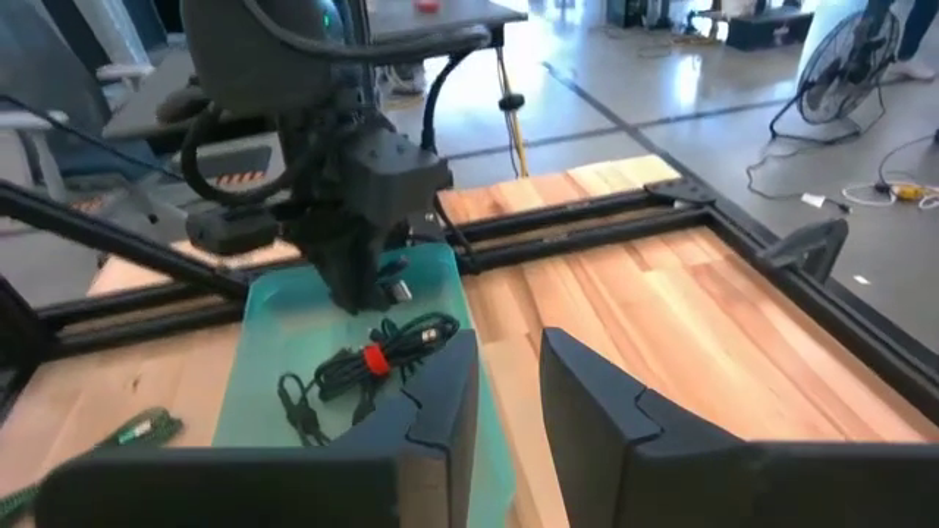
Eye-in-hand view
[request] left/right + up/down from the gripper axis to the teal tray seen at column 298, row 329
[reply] 174 millimeters left / 164 millimeters down.
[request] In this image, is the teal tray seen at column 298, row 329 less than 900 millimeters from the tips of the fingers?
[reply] Yes.
